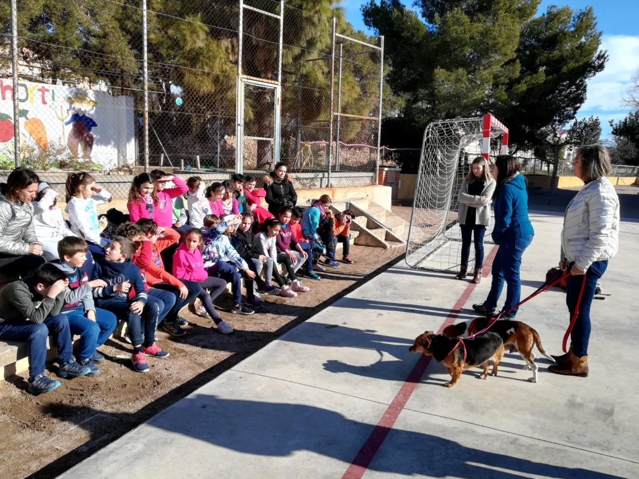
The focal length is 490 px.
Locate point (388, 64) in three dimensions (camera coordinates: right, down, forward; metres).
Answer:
(3.19, -8.12, 22.77)

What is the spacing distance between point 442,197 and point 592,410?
933 centimetres

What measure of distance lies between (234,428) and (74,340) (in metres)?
2.09

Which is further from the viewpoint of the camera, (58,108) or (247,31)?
(247,31)

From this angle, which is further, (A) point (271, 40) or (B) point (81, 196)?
(A) point (271, 40)

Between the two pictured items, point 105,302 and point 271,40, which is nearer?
point 105,302

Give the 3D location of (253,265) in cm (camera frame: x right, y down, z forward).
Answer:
(-90, 36, 666)

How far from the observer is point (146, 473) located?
2732mm

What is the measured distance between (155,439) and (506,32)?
22.1 meters

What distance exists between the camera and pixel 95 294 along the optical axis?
4.52 meters

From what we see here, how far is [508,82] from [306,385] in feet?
74.5

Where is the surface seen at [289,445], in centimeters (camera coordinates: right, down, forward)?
(-19, 127, 302)

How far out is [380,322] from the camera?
523 cm

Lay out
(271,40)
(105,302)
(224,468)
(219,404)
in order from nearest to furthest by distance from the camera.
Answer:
(224,468) → (219,404) → (105,302) → (271,40)

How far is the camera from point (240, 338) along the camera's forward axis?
538 cm

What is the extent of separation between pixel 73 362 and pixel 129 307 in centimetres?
66

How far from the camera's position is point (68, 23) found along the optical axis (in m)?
10.4

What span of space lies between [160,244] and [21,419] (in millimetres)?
2506

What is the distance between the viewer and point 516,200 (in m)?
5.18

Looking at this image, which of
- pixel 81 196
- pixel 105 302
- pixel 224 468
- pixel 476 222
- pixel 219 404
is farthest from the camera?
pixel 476 222

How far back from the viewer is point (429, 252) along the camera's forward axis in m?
8.74

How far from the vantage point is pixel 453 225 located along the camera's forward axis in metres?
12.3

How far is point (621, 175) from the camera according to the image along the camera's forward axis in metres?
39.9
